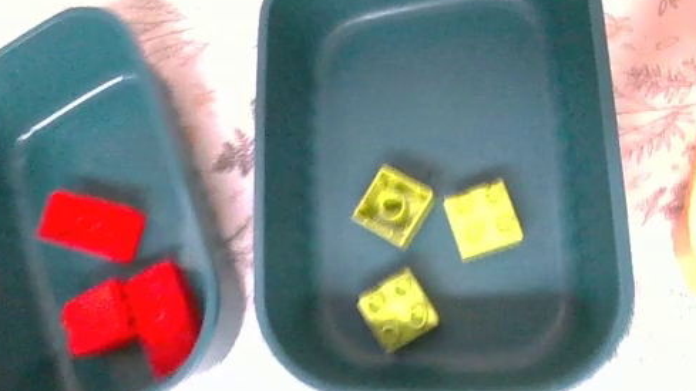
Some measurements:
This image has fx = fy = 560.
Q1. If the gripper ignored the item closer to the image's bottom edge, which of the square light-green lego @ x=399, y=314 or the long red lego @ x=90, y=223 would it pick?
A) the square light-green lego B) the long red lego
A1. B

Q2. For an observer opposite the camera and looking at it, does the long red lego @ x=90, y=223 appear to the left of the square light-green lego @ x=399, y=314?
A) yes B) no
A2. B

Q3. Is it untrue that the long red lego @ x=90, y=223 is not left of the square light-green lego @ x=399, y=314?
A) yes B) no
A3. A

